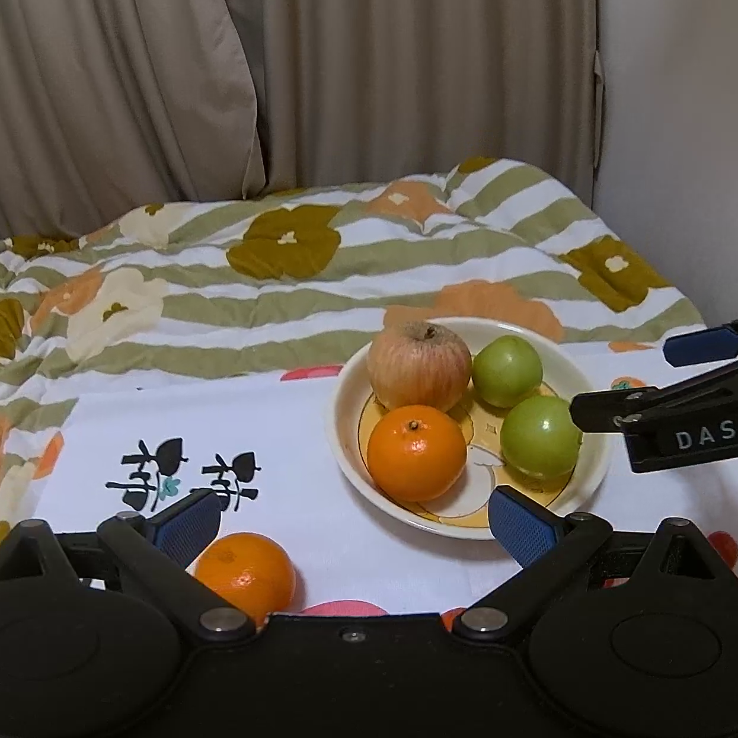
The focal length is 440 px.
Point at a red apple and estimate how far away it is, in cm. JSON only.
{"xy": [418, 364], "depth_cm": 28.0}
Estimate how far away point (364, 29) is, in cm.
90.1
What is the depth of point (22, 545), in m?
0.07
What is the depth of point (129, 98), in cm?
94.6
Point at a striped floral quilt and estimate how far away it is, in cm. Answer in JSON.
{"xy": [266, 277], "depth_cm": 85.7}
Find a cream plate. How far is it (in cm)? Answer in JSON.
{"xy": [343, 431], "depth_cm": 29.6}
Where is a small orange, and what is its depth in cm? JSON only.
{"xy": [245, 575], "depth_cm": 21.3}
